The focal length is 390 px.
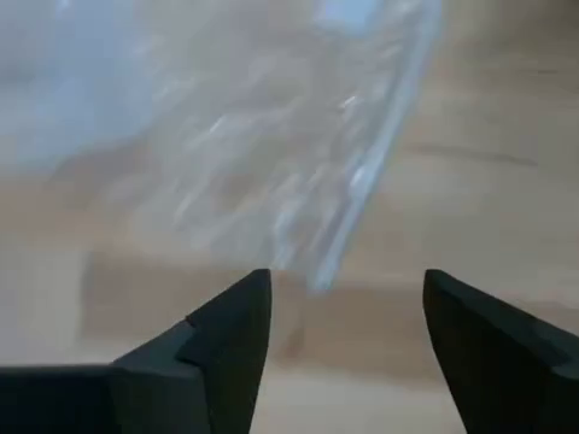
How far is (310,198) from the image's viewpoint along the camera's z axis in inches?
6.79

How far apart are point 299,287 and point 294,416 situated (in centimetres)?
6.1

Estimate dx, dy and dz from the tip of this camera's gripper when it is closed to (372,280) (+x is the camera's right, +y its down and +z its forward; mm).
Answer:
(20, 9, 65)

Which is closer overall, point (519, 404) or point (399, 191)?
point (519, 404)

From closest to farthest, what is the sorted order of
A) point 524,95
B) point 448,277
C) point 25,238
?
1. point 448,277
2. point 524,95
3. point 25,238

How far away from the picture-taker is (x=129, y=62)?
0.572 ft

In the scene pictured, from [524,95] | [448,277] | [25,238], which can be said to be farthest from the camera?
[25,238]

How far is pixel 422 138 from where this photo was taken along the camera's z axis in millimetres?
167

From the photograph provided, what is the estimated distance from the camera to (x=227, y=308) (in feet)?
0.27

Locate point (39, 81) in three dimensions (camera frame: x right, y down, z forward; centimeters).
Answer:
(-11.0, -6.0, 17.8)

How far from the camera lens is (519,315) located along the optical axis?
0.240 ft

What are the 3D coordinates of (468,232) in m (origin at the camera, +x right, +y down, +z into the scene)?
(0.079, 0.007, 0.168)

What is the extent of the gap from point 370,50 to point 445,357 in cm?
13.0

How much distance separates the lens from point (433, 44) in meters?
0.16

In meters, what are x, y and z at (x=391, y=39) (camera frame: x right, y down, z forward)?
(0.044, -0.076, 0.165)

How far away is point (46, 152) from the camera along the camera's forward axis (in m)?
0.18

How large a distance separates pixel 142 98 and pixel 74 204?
57 mm

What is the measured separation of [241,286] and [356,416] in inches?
4.75

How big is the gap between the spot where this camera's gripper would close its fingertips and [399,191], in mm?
75

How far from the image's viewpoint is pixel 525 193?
0.541 feet

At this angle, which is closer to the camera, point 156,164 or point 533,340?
point 533,340

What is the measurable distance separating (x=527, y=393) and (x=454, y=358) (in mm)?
25

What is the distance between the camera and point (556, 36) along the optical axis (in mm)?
159

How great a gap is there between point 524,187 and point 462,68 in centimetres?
5.9

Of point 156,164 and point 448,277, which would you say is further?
point 156,164

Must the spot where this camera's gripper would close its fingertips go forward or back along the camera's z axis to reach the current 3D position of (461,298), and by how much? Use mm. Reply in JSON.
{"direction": "back", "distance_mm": 25}

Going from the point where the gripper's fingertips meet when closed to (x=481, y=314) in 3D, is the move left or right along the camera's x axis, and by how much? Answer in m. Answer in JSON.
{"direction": "right", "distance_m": 0.020}
